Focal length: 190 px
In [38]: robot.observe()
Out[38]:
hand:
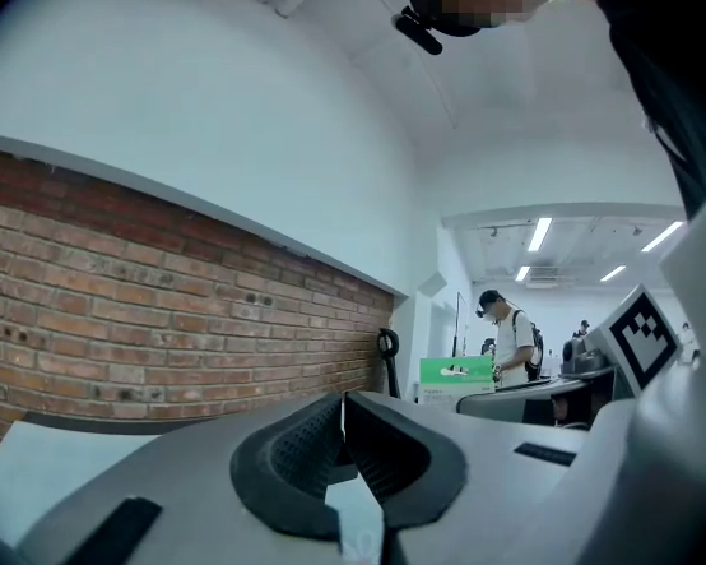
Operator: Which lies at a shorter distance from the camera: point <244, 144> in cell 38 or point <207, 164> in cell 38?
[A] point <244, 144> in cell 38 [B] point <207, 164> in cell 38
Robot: B
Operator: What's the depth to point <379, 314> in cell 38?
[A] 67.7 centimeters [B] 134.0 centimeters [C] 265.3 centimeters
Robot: B
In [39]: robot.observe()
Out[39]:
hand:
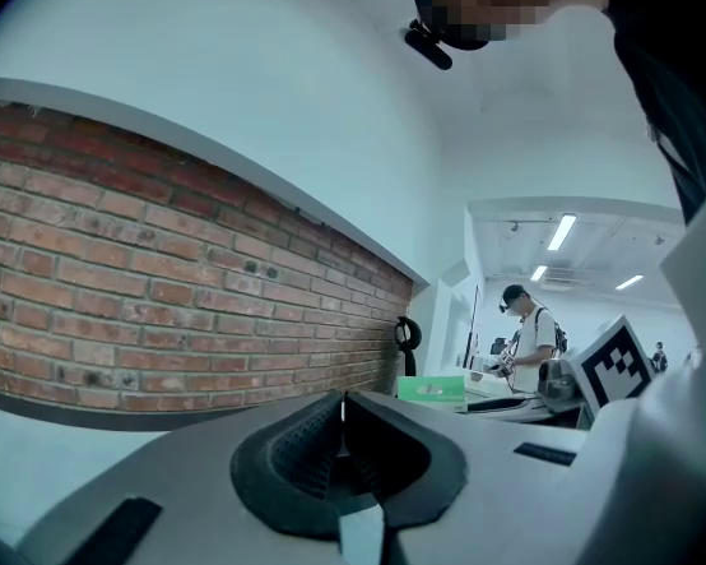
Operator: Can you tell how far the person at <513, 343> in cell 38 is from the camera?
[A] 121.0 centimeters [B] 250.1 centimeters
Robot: A
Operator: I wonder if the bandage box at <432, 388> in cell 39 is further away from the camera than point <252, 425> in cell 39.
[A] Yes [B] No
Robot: A
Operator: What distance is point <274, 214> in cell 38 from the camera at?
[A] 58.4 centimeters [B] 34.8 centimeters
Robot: A
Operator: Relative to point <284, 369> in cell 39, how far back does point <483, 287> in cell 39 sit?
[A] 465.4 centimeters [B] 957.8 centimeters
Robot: A
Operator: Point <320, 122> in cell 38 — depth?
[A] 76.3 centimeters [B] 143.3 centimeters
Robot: A
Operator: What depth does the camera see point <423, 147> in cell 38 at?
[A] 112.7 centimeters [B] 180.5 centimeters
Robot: B
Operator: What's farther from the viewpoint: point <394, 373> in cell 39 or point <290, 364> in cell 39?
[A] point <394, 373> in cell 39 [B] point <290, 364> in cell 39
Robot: A
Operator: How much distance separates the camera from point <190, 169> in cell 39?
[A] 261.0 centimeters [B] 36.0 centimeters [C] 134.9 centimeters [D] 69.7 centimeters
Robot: B
